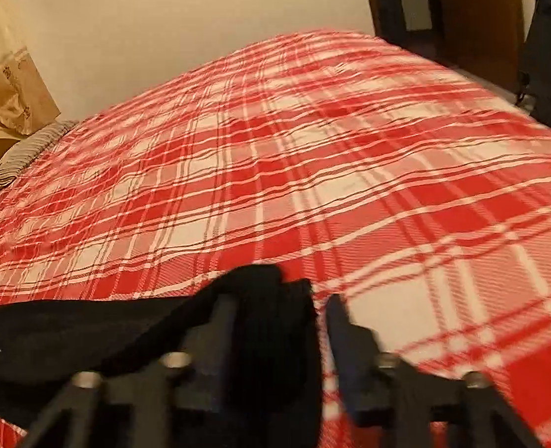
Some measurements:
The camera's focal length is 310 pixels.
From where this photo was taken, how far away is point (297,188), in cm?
about 31.4 cm
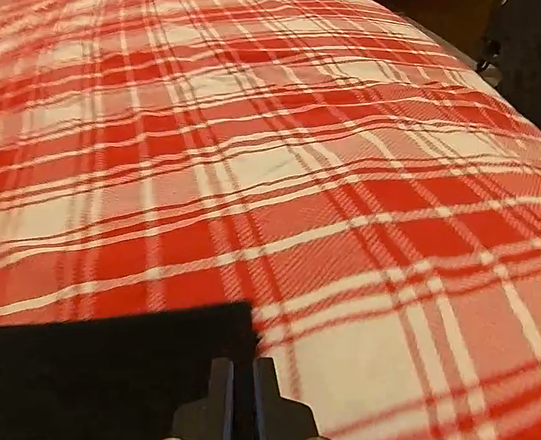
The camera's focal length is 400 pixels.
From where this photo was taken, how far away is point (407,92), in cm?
about 35.8 cm
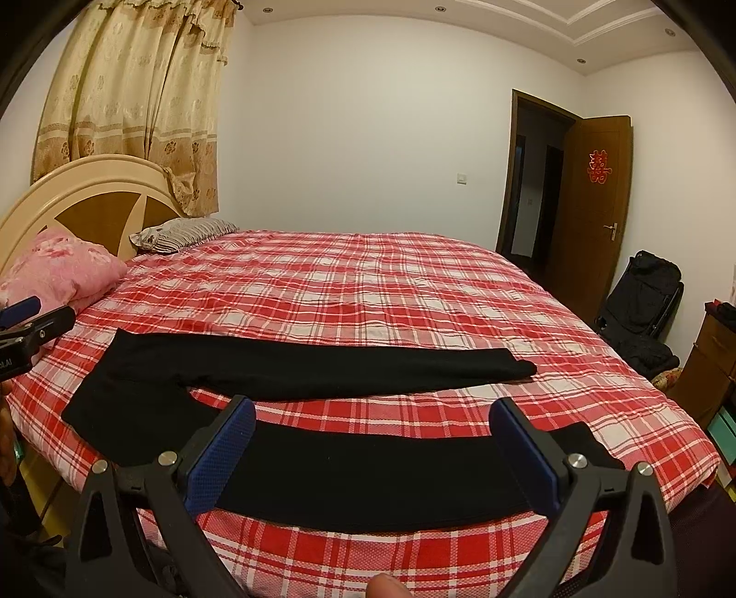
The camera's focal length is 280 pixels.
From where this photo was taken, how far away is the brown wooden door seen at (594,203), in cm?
about 177.4 cm
